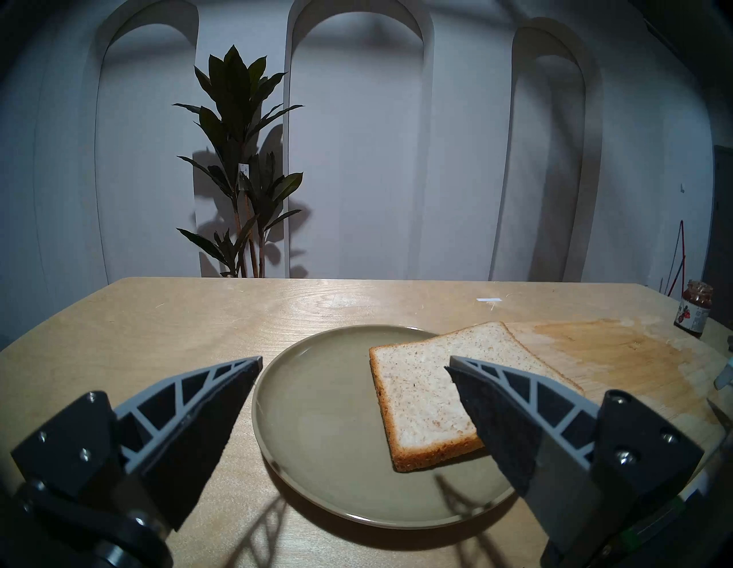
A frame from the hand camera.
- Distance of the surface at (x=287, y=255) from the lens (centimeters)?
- It's roughly 170.4 cm from the lens.
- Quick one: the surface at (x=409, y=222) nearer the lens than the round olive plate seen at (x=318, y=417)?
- nope
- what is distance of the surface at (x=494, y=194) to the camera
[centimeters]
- Roughly 162.9 cm from the viewpoint.
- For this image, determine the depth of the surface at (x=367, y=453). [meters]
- It's about 0.164 m away.
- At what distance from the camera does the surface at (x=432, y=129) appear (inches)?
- The depth is 58.5 in.
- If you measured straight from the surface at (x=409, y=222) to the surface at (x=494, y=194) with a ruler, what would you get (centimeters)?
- Best guess: 53.9 cm.
